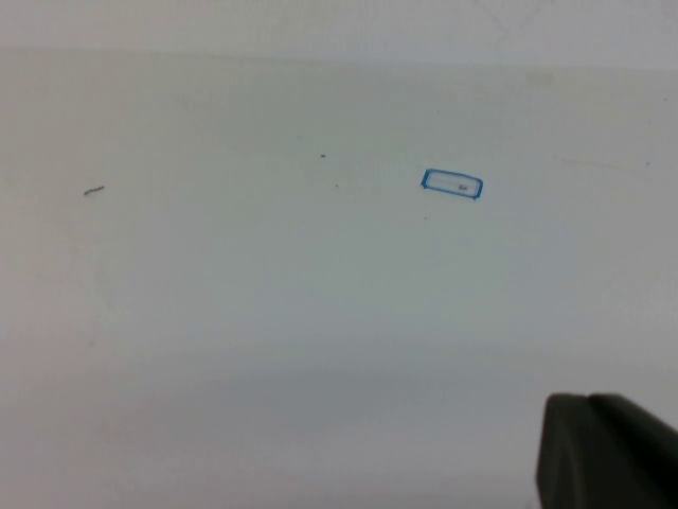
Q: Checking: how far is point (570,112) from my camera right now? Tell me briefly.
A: The depth at point (570,112) is 20.7 inches.
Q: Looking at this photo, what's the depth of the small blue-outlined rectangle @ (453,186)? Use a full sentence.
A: The range from the camera to the small blue-outlined rectangle @ (453,186) is 17.1 inches.
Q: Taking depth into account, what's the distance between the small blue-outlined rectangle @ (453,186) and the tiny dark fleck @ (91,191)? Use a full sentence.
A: Between the small blue-outlined rectangle @ (453,186) and the tiny dark fleck @ (91,191), the distance is 9.2 inches.
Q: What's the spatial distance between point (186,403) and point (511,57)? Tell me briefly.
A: The distance of point (186,403) from point (511,57) is about 18.0 inches.
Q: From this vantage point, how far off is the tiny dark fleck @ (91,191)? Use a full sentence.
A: In camera coordinates, the tiny dark fleck @ (91,191) has a depth of 15.8 inches.
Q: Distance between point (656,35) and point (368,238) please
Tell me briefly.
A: The straight-line distance between point (656,35) and point (368,238) is 15.1 inches.
